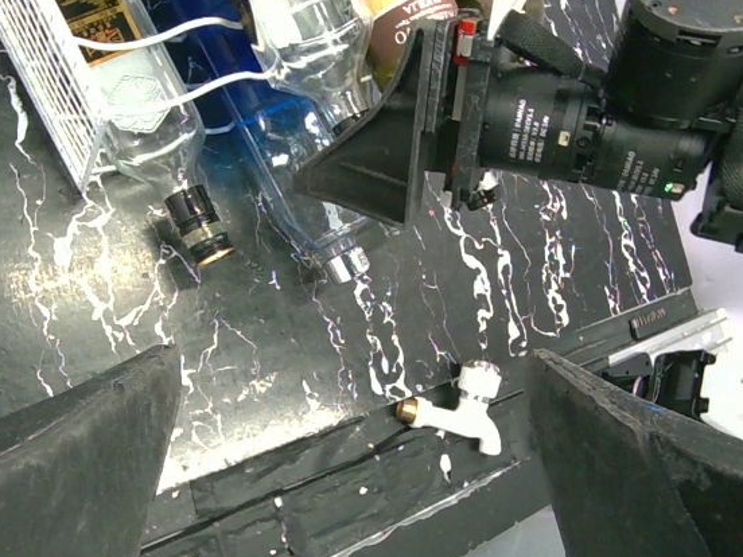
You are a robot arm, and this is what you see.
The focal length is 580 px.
Relative to the gripper, the rack at pixel (34, 43) is on the left.
To reach the blue bottle at pixel (290, 144), the rack at pixel (34, 43) would have to move horizontally in the image, toward the right.
The blue bottle at pixel (290, 144) is the target; the vertical direction the rack at pixel (34, 43) needs to travel in the image is down.
